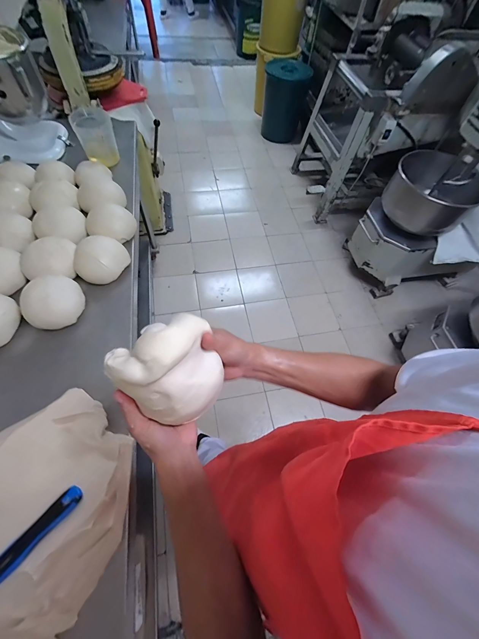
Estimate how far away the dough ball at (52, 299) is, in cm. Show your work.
Opposite edges: (19, 302), (85, 302)
Real size ≈ 18.0 cm
Size in pixels = 85 − 19 = 66 px
Focal length ≈ 260 px
Depth = focal length × real size / size in pixels = 260 × 18.0 / 66 = 70.9 cm
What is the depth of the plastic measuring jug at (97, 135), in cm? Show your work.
Opposite edges: (83, 107), (113, 167)
Real size ≈ 26.0 cm
Size in pixels = √((113 − 83)² + (167 − 107)²) = 67 px
Depth = focal length × real size / size in pixels = 260 × 26.0 / 67 = 100.9 cm
